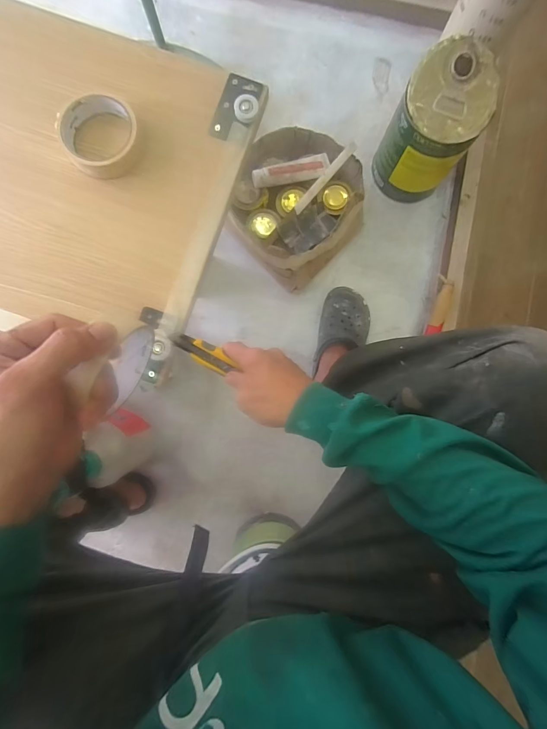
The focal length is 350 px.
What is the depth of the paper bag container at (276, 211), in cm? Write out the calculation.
Edge pixels: (353, 153), (253, 257)
Real size ≈ 31.0 cm
Size in the image = √((353 − 253)² + (257 − 153)²) = 144 px
Distance = focal length × real size ÷ size in the image = 350 × 31.0 ÷ 144 = 75.3 cm
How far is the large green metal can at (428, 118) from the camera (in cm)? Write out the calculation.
Edge pixels: (478, 40), (398, 201)
Real size ≈ 36.0 cm
Size in the image = √((478 − 398)² + (201 − 40)²) = 180 px
Distance = focal length × real size ÷ size in the image = 350 × 36.0 ÷ 180 = 70.0 cm
